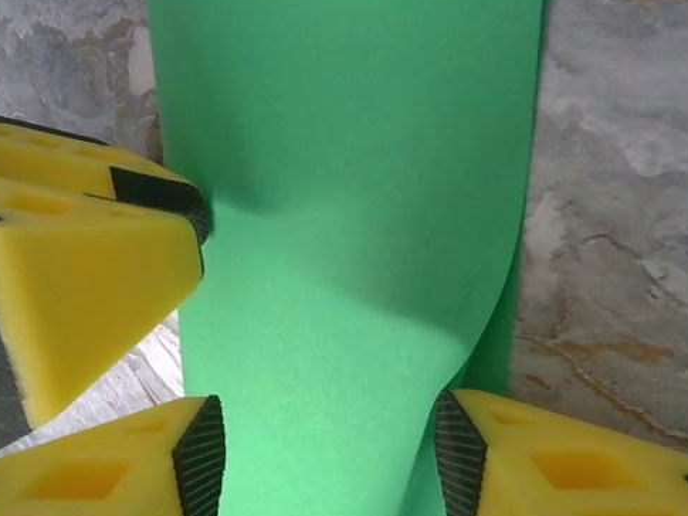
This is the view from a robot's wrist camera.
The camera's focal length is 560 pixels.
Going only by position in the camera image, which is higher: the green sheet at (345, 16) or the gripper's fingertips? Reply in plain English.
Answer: The green sheet at (345, 16) is higher in the camera image.
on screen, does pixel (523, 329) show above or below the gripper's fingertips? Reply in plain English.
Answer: Pixel (523, 329) appears above the gripper's fingertips in the photo.
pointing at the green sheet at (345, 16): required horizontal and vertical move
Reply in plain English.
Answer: 0.3 cm to the right and 6.1 cm up, then it's aligned.
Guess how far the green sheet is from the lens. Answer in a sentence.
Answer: Its depth is about 9.5 cm.
